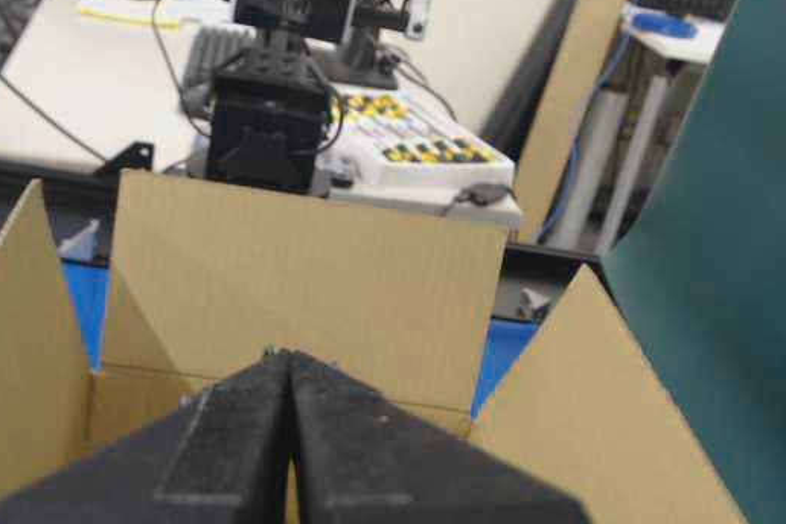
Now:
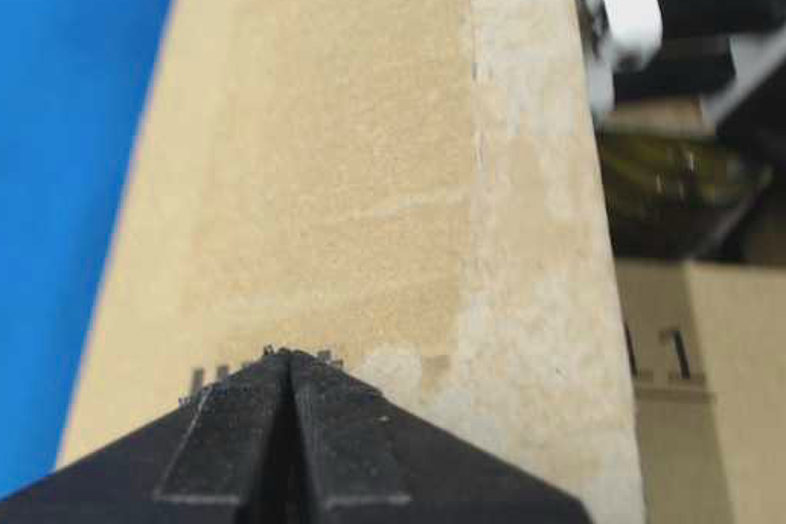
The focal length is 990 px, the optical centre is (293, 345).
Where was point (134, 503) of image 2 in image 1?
on the gripper
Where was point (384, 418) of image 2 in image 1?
on the gripper
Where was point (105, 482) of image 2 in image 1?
on the gripper
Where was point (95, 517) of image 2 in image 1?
on the gripper
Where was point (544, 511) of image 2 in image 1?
on the gripper
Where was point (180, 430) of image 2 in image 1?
on the gripper
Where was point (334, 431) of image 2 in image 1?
on the gripper
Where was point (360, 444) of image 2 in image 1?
on the gripper
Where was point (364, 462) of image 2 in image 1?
on the gripper
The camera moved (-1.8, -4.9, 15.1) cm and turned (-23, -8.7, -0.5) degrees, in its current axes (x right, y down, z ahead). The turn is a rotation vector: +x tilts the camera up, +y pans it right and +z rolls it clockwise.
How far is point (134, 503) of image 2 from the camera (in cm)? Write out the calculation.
In image 1: it moves with the camera, so can't triangulate
Depth ≈ 9.9 cm
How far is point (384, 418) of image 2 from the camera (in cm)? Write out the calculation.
In image 1: it moves with the camera, so can't triangulate
Depth ≈ 12.2 cm
